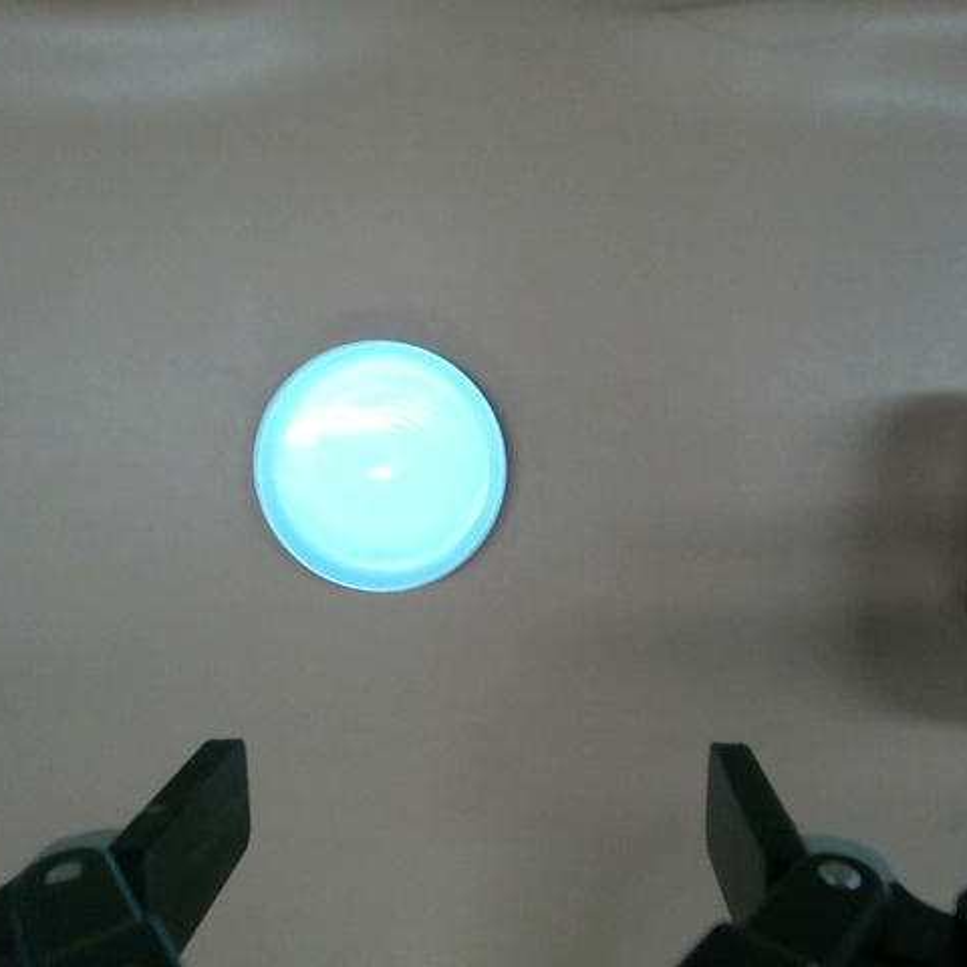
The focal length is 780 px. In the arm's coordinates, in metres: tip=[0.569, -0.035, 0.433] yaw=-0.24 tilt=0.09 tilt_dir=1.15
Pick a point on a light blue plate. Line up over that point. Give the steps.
Light blue plate: at (379, 442)
Where the gripper would land: (505, 571)
Offset right in the picture ≈ -0.093 m
Offset up in the picture ≈ 0.100 m
Picture right, in the arm's axes = (cos(yaw), sin(yaw)) = (cos(-0.24), sin(-0.24)) = (0.971, -0.238)
Picture up, in the arm's axes = (-sin(yaw), cos(yaw)) = (0.238, 0.971)
Move = offset right · picture right + offset up · picture up = -0.093 · (0.971, -0.238) + 0.100 · (0.238, 0.971) = (-0.067, 0.119) m
New position = tip + move = (0.569, -0.035) + (-0.067, 0.119) = (0.502, 0.084) m
Distance to move = √((-0.067)² + 0.119²) = 0.137 m
Lined up to begin with (within 0.02 m)? 0.137 ≥ 0.02, so no
